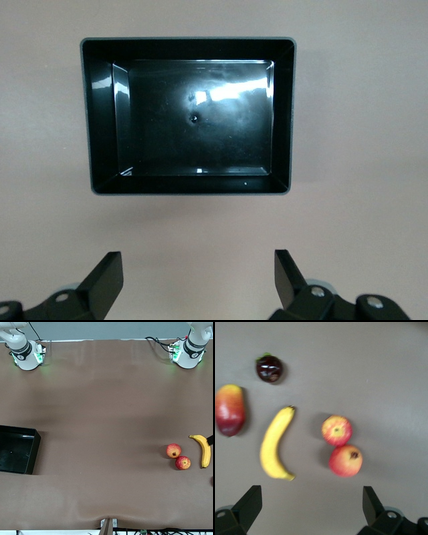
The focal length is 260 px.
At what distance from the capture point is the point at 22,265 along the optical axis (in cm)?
54.5

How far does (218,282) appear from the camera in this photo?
547mm

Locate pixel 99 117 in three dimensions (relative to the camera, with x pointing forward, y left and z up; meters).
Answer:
(0.438, 0.197, 0.074)

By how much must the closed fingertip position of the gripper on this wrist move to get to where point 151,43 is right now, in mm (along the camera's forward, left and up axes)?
(218, 83, 235)

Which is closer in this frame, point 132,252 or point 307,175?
point 307,175

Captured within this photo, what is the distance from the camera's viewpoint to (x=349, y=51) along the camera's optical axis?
465mm

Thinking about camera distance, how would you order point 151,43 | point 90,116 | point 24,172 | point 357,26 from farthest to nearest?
point 24,172
point 357,26
point 90,116
point 151,43

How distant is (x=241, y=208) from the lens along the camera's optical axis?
520 mm

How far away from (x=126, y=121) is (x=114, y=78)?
8.1 centimetres

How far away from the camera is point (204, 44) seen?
0.39 m

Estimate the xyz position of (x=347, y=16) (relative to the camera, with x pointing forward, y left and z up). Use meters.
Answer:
(0.455, -0.234, 0.257)

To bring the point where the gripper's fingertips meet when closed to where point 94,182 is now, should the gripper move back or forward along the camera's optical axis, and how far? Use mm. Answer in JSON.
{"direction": "forward", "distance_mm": 259}

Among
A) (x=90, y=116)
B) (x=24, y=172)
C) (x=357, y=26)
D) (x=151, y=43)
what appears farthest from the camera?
(x=24, y=172)

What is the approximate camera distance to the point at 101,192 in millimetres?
422

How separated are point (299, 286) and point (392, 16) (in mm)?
539

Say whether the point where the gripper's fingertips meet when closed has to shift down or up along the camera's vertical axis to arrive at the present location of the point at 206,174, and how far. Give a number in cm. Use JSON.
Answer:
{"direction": "up", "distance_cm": 3.2}

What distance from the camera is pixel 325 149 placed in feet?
1.63

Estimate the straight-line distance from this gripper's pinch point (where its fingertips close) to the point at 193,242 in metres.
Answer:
0.39

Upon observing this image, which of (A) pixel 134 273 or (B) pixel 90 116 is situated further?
(A) pixel 134 273

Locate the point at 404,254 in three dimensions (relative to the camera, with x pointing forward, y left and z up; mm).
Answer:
(531, -391, -194)

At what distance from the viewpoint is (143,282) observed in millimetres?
549

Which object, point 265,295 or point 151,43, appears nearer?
point 151,43

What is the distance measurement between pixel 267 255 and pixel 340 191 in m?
0.19

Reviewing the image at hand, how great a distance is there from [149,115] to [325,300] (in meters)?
0.45

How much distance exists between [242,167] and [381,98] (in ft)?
0.95

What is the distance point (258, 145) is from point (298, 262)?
26.1 centimetres

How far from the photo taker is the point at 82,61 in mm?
387
